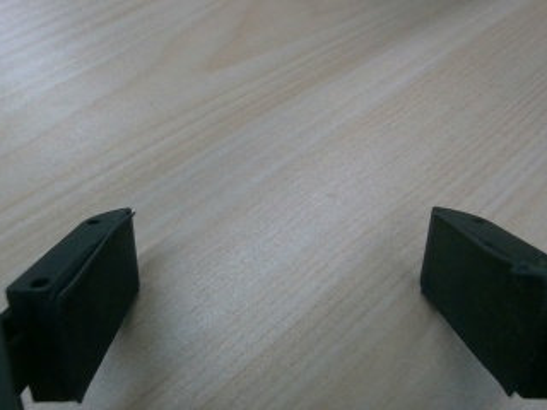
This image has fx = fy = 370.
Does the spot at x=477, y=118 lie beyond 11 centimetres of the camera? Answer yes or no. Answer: Yes.
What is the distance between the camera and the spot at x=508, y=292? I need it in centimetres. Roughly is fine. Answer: 7 centimetres.
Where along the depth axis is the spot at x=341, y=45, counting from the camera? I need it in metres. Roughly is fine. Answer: 0.16 metres.
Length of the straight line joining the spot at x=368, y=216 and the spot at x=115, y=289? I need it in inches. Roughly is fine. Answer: 3 inches.
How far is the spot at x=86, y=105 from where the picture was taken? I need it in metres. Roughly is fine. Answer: 0.14 metres.
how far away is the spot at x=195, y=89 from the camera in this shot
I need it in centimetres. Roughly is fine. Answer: 14 centimetres.
